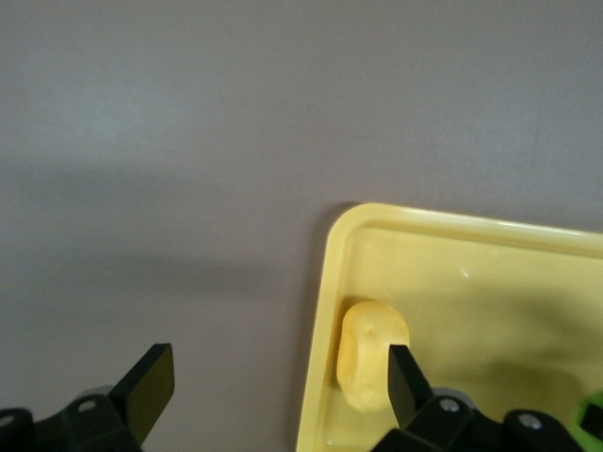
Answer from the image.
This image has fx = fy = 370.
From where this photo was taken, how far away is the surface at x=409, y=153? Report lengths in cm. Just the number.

30.3

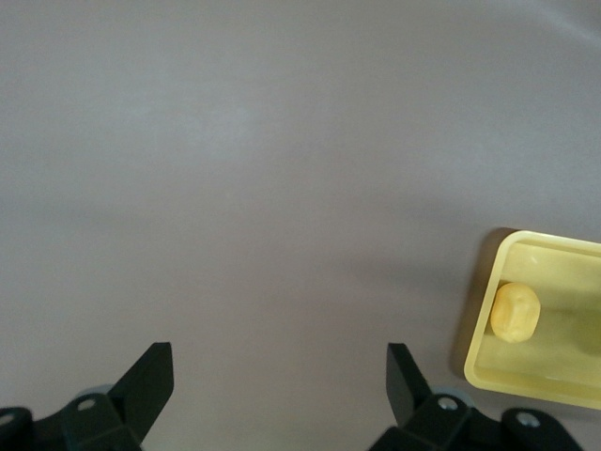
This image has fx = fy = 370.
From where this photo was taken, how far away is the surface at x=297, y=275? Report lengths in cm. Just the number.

58.0

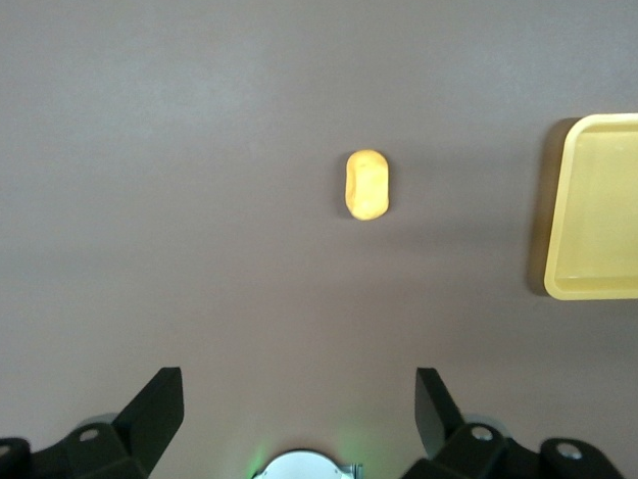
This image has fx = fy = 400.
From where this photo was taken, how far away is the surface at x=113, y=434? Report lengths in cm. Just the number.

10.7

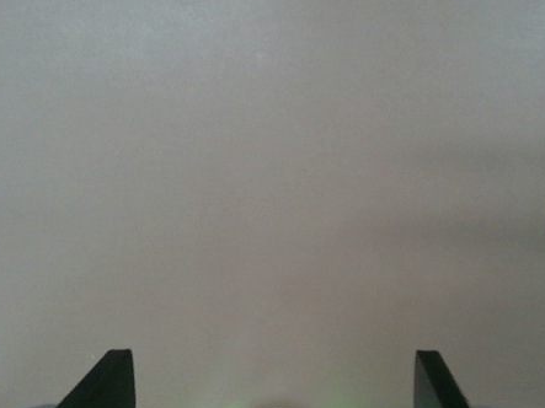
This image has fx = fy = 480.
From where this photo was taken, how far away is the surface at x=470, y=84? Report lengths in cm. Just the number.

56.7

